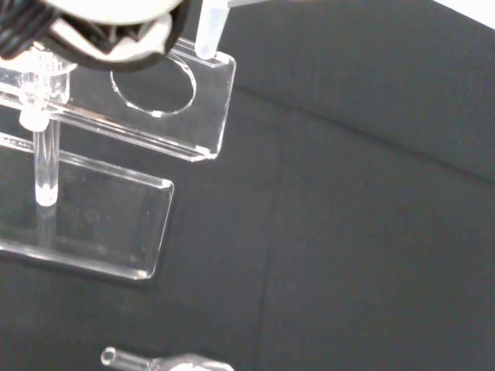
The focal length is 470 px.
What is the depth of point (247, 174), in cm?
48.3
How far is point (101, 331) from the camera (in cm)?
36.5
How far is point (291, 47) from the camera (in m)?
0.60
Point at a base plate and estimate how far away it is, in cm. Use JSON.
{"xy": [104, 227], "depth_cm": 40.2}
